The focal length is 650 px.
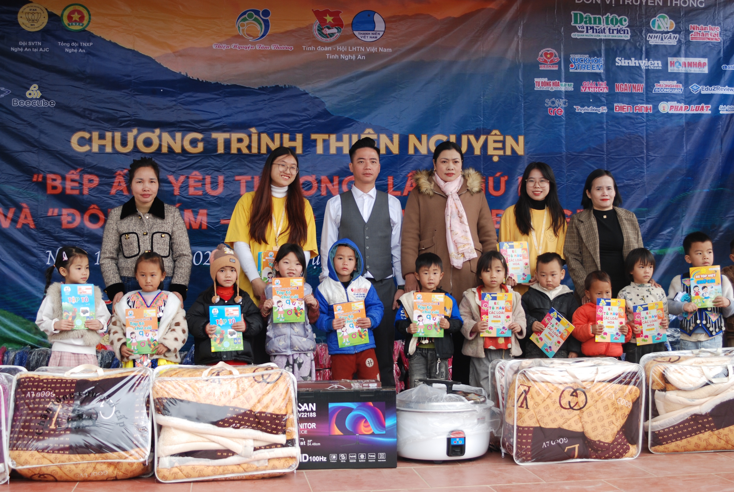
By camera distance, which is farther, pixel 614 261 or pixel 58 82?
pixel 58 82

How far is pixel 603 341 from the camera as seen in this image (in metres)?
3.95

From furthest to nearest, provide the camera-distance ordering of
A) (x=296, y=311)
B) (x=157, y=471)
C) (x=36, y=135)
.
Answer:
(x=36, y=135) > (x=296, y=311) > (x=157, y=471)

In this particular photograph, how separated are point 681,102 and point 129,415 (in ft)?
17.7

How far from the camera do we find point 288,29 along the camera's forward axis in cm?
566

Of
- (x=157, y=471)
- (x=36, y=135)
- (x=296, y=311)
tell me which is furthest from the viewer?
(x=36, y=135)

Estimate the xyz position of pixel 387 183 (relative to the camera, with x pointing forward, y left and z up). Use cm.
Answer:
(576, -18, 55)

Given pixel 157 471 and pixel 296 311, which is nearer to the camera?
pixel 157 471

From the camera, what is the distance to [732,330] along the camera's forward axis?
4500 millimetres

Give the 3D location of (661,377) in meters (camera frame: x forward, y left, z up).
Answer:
(3.59, -1.63, -0.72)

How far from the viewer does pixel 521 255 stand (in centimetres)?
433

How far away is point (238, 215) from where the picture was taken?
172 inches

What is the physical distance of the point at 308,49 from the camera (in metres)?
5.67

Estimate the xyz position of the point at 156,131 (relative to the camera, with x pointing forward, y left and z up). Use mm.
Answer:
(5516, 1794, 977)

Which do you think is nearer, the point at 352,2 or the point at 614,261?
the point at 614,261

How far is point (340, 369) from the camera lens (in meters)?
4.11

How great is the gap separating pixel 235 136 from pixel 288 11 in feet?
3.90

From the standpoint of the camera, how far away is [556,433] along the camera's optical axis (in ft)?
10.9

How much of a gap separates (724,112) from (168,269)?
5.10 meters

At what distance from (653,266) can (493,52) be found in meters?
2.57

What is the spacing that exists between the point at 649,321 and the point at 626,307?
0.17 meters

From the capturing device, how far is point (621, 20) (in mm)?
5941

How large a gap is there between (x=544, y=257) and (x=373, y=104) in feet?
7.41
